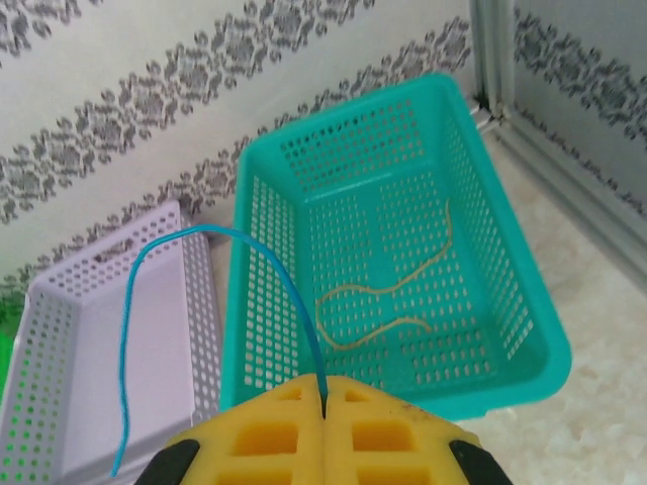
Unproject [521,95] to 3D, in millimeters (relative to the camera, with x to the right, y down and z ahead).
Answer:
(263, -202, 525)

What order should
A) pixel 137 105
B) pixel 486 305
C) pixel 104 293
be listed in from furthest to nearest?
pixel 104 293, pixel 137 105, pixel 486 305

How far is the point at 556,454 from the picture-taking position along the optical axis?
1.016 ft

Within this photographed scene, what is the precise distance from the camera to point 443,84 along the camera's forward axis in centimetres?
42.3

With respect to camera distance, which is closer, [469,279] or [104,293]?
[469,279]

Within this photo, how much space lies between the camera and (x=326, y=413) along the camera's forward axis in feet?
0.240

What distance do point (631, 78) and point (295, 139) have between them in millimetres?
337

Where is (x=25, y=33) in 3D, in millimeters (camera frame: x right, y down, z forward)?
(-276, -197, 365)

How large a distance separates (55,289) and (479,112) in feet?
2.166

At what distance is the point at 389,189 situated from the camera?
1.664 ft

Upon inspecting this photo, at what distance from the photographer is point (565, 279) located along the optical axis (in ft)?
1.232

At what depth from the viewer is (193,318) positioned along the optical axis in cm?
43.0

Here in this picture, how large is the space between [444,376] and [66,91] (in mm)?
475

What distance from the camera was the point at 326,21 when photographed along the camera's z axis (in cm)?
43.7

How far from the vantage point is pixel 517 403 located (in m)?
0.249

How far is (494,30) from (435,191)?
0.206 meters

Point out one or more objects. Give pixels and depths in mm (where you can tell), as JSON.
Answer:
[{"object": "blue cable", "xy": [202, 228]}, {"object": "teal basket", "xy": [505, 253], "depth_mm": 314}, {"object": "lilac basket", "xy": [61, 344], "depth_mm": 551}, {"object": "tan cable", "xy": [384, 291]}]

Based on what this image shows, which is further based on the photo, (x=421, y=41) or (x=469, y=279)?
(x=421, y=41)
